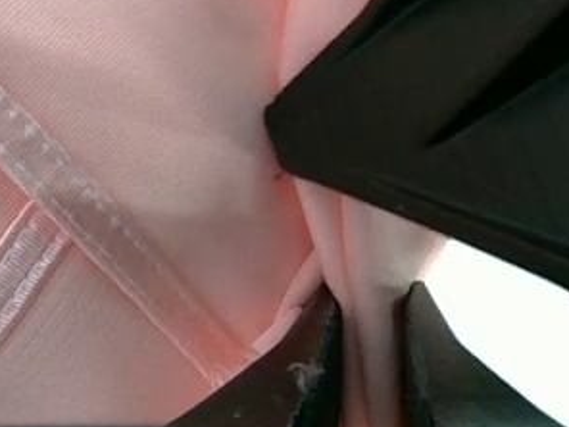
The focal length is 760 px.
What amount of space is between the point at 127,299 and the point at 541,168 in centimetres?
6.8

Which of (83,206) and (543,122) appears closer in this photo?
(543,122)

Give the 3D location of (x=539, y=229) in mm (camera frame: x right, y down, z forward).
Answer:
(32, 2, 91)

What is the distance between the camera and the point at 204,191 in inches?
5.11

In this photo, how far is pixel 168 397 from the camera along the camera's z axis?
13.1cm

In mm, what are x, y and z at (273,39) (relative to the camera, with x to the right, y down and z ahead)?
(-2, -31, 135)

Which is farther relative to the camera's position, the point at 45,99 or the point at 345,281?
the point at 345,281

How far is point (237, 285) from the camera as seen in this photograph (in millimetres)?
137

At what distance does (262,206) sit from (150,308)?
2.7cm

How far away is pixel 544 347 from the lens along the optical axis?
0.707 feet

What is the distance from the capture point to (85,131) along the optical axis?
0.380 ft

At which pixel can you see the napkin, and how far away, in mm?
(39, 29), 110 mm

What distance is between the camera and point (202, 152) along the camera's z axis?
12.8 centimetres

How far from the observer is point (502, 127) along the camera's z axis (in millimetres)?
98

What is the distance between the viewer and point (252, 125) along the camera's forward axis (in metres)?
0.13

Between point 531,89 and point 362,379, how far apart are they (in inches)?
2.74

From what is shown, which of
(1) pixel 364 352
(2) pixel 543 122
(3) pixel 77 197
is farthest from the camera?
(1) pixel 364 352
